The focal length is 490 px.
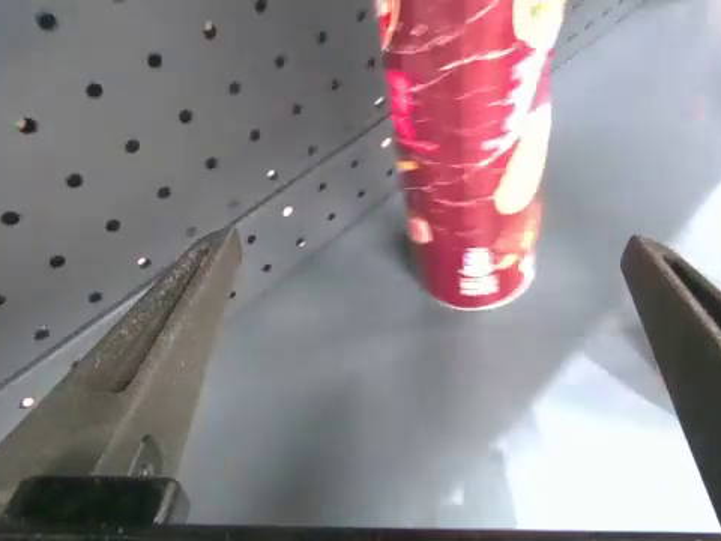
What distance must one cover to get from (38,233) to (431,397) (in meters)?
0.180

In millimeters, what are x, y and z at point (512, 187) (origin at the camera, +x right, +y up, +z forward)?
(64, 35, 200)

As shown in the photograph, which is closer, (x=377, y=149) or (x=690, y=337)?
(x=690, y=337)

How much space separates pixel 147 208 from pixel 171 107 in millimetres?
46

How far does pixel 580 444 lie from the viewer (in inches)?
8.17

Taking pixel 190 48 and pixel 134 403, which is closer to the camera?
pixel 134 403

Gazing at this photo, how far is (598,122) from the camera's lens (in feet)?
1.204

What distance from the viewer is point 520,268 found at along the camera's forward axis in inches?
9.57

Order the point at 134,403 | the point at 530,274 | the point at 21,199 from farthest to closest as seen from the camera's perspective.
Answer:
the point at 530,274, the point at 21,199, the point at 134,403

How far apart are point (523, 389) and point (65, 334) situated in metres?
0.213

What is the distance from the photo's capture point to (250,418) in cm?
23.7

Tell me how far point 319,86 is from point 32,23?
0.119m

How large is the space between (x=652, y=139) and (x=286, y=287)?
0.285 metres

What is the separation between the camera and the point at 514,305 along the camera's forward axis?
0.871ft

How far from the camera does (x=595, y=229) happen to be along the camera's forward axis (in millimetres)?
296

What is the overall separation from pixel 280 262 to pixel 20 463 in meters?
0.224

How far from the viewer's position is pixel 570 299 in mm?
263

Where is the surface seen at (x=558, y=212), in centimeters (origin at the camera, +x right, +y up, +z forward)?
(12.9, 3.8, 31.0)

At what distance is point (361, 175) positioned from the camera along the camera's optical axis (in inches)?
11.81

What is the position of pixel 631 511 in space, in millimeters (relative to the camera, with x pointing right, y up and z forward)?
(109, -97, 186)

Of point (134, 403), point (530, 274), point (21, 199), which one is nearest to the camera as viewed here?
point (134, 403)

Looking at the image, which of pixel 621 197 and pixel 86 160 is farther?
pixel 621 197

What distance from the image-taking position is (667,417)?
0.211m
